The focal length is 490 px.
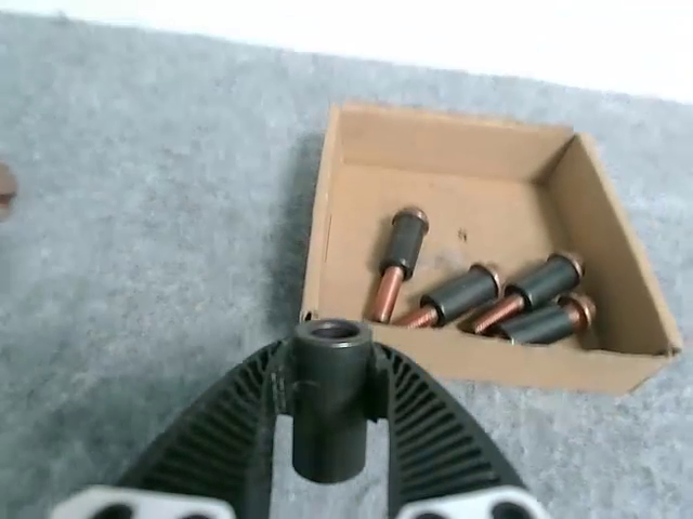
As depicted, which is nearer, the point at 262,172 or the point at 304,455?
the point at 304,455

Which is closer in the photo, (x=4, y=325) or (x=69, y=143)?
(x=4, y=325)

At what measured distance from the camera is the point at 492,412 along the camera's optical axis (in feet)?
0.692

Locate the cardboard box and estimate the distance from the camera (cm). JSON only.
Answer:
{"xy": [357, 146], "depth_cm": 30.5}

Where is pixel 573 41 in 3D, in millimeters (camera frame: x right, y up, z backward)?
(178, 182, -408)

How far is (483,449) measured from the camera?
0.289ft

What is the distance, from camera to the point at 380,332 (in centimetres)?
19.1

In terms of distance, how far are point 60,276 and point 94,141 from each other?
110 mm

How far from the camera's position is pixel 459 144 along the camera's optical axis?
0.998 ft

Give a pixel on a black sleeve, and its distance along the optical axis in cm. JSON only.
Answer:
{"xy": [328, 416], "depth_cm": 11.5}

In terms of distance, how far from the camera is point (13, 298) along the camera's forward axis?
221 millimetres

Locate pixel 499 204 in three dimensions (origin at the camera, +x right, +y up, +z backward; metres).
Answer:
(0.088, 0.035, -0.306)

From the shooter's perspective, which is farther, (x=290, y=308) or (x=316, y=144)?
(x=316, y=144)

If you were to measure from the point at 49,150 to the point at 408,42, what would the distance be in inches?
11.16

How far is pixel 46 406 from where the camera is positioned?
0.625ft

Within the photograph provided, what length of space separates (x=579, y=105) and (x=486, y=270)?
0.250 m

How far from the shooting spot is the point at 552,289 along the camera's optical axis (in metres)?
0.243

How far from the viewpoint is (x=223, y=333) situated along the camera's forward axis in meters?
0.221

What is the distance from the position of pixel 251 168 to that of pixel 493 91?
22.4 cm
